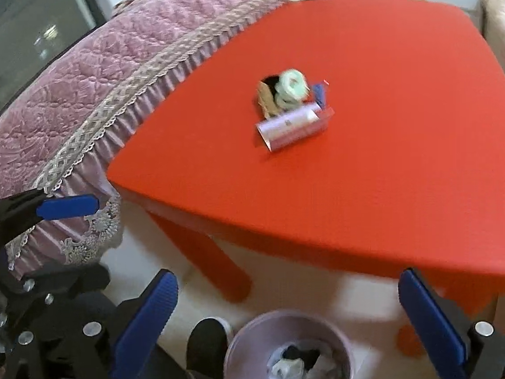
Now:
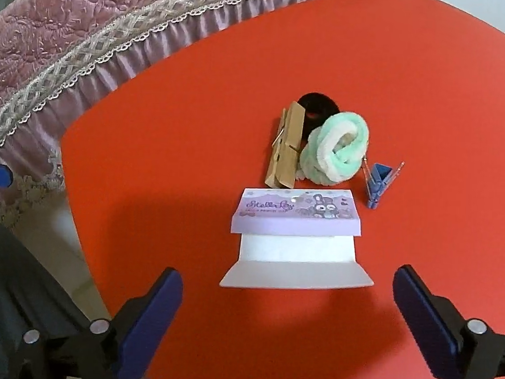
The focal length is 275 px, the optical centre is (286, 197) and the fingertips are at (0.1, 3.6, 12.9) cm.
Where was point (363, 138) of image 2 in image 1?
[301, 77]
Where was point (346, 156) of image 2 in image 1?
[298, 87]
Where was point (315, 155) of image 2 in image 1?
[283, 92]
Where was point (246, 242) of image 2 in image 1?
[271, 144]
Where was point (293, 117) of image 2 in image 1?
[263, 87]
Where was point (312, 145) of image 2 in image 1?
[279, 90]
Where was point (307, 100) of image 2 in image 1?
[266, 80]
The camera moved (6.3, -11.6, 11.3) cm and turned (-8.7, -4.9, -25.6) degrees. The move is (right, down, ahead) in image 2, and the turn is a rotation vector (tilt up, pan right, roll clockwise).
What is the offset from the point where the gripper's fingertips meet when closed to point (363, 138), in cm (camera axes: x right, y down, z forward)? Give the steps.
Match in image 1: (301, 77)
Lens distortion: too large to triangulate
Depth: about 15.0 cm
Right of the camera: about 4.4 cm
Down from the camera: about -3.4 cm
Offset = (right, down, depth) - fingertips = (4.4, -3.4, 15.0) - (0.1, 3.6, 12.9) = (4.3, -7.0, 2.1) cm
Between the fingers? no
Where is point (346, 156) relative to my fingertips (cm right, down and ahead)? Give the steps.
Match in image 1: (298, 87)
Lens distortion: too large to triangulate
Depth: about 14.8 cm
Right of the camera = (x - centre x) * depth / focal length = (346 - 286) * 14.8 / 275 = 3.2 cm
Down from the camera = (y - centre y) * depth / focal length = (156 - 197) * 14.8 / 275 = -2.2 cm
Offset = (right, down, depth) - fingertips = (3.2, -2.2, 14.8) - (0.1, 3.6, 12.9) = (3.1, -5.8, 1.9) cm
Between the fingers? no
